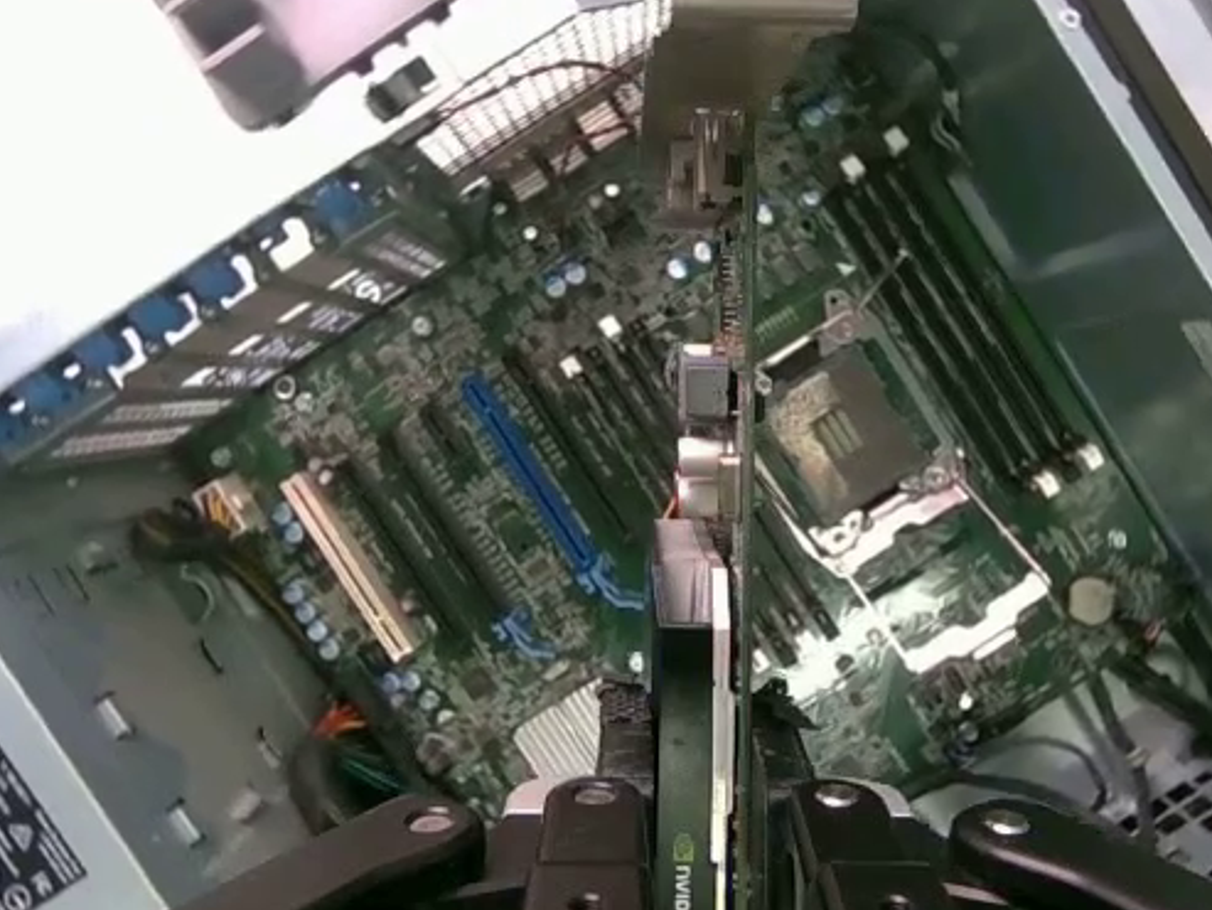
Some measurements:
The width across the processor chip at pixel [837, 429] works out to 4.7 centimetres.
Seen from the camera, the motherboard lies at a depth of 40.0 centimetres.
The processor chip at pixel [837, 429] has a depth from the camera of 39.7 centimetres.
